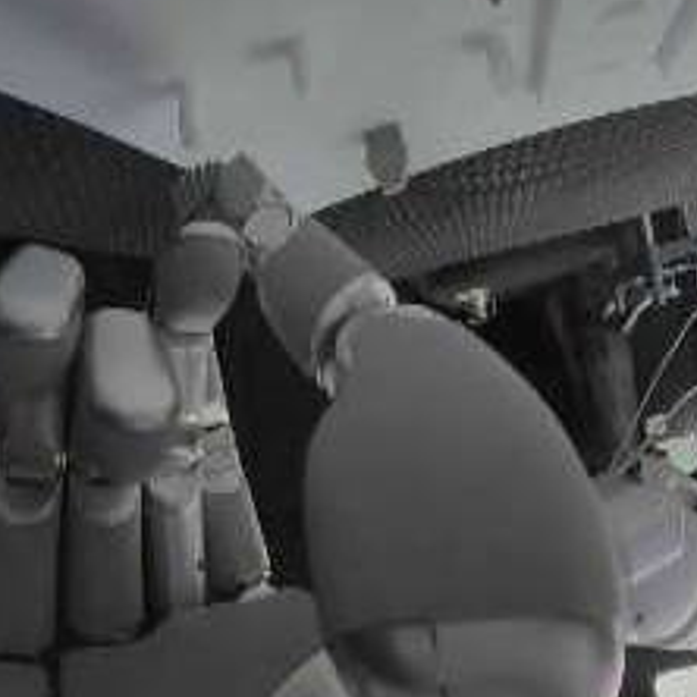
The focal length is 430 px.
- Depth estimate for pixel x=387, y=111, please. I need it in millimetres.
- The camera is 181 mm from pixel x=387, y=111.
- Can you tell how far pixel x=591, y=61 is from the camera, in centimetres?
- Maybe 15.4 cm.
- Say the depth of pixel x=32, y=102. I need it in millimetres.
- Somewhere near 105 mm.
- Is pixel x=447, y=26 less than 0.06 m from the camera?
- no
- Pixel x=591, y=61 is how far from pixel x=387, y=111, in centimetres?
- Roughly 9.4 cm in a straight line.
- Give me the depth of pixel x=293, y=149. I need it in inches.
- Roughly 7.7 in from the viewpoint.
